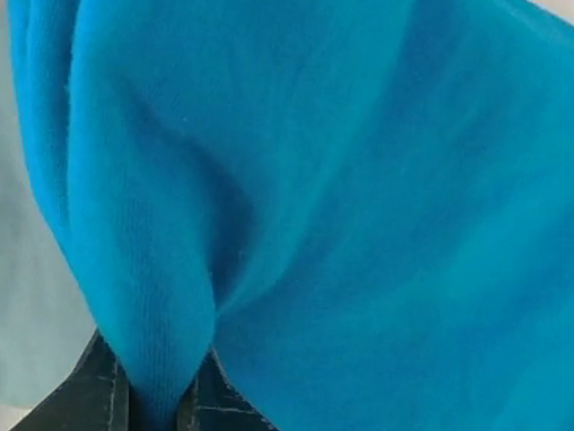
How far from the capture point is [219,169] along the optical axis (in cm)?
12.7

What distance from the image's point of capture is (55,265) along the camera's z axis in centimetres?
36.0

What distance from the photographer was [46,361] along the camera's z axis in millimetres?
359

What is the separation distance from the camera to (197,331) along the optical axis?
4.39 inches

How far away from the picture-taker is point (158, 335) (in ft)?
0.35

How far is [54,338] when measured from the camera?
0.36 meters

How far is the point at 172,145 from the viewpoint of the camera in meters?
0.12

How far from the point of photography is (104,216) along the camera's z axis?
105 mm

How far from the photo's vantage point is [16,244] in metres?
0.36
